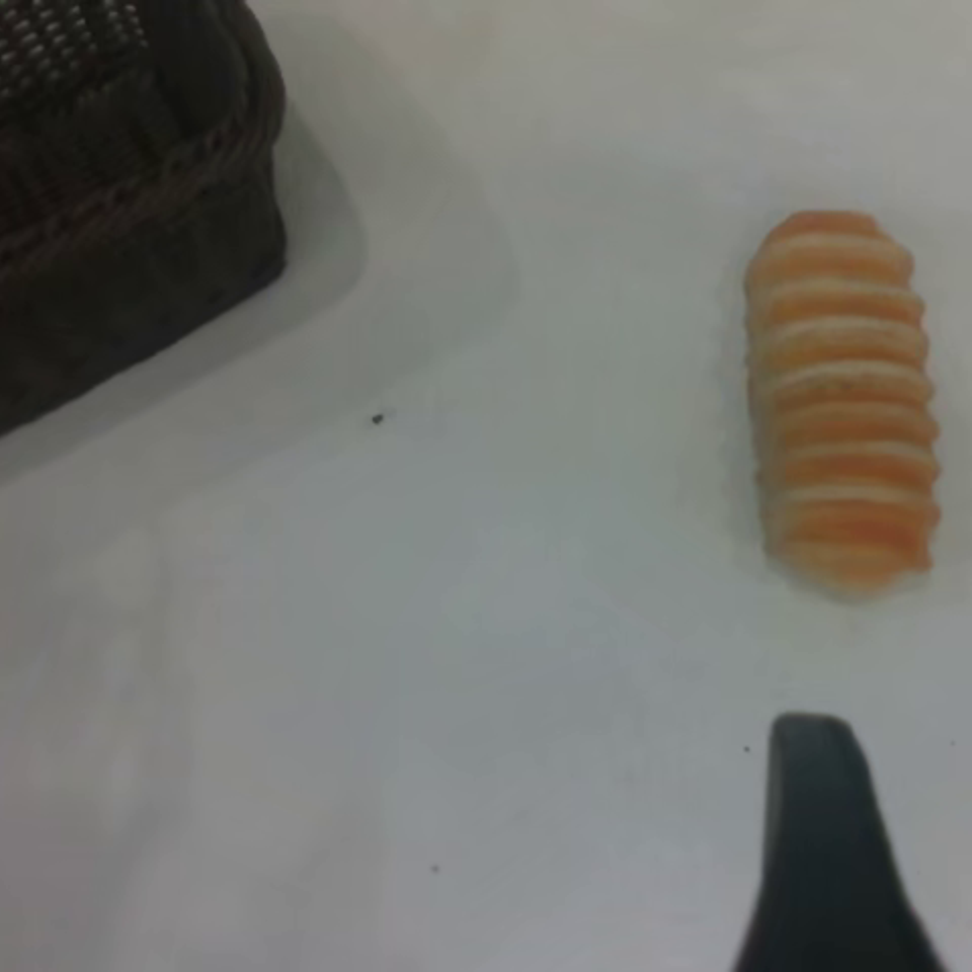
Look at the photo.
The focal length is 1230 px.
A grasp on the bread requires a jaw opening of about 64 mm.
